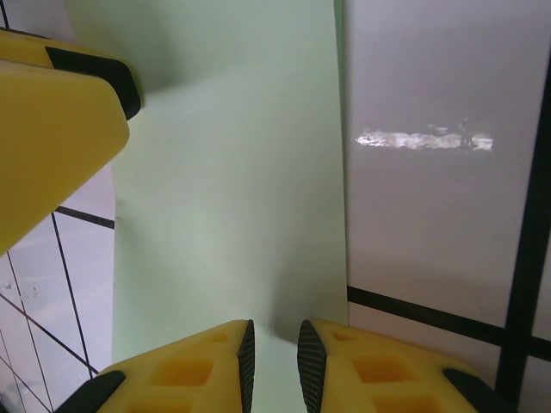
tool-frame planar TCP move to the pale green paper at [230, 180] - 1 cm left, then 4 cm up
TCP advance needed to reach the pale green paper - 2 cm
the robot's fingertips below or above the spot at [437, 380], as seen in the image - above
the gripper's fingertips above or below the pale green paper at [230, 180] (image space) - below
